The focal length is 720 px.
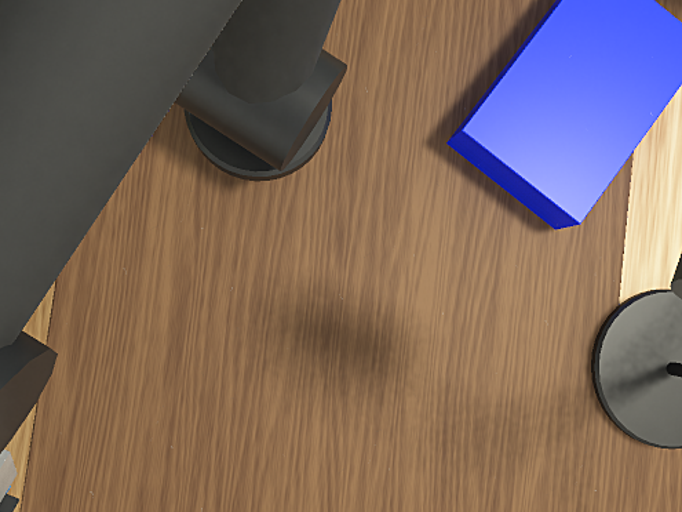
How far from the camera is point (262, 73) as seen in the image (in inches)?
19.58

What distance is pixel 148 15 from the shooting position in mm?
261

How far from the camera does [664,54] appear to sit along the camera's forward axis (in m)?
0.659

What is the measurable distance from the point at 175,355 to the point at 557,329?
1.189 ft

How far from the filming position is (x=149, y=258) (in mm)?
664

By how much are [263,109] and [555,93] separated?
27.7 cm

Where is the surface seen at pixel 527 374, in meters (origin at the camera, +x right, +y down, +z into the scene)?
(0.178, 0.113, 0.692)

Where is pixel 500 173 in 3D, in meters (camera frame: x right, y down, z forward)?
(0.148, -0.077, 0.666)

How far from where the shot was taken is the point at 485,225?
696mm

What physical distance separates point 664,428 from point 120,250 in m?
0.537

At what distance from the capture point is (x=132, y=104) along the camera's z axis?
11.01 inches

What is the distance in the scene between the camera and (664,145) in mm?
717

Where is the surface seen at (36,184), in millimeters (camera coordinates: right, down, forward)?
(-118, -28, 279)

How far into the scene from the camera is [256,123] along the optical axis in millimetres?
545

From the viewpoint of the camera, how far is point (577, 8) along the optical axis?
2.144ft

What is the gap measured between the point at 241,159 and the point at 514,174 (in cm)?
24.5
